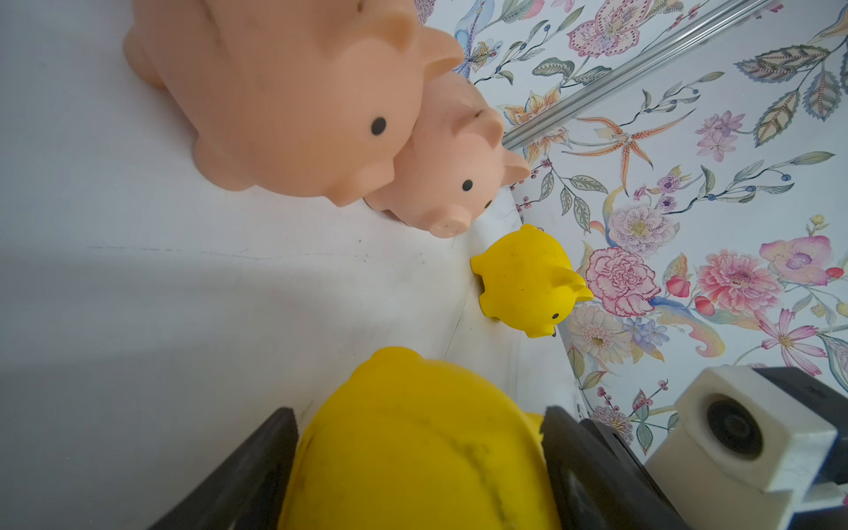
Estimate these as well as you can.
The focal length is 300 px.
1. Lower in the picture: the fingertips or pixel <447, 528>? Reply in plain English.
In the picture, pixel <447, 528> appears lower than the fingertips.
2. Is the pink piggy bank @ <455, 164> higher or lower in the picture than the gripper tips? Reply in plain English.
The pink piggy bank @ <455, 164> is higher in the picture.
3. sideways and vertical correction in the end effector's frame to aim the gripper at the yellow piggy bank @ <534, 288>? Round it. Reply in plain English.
It's 5 in right and 3 in down.
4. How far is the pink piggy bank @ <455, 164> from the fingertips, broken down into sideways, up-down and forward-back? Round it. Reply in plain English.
1 in right, 2 in up and 5 in forward.
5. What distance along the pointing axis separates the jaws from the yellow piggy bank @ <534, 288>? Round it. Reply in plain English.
Still 8 in.
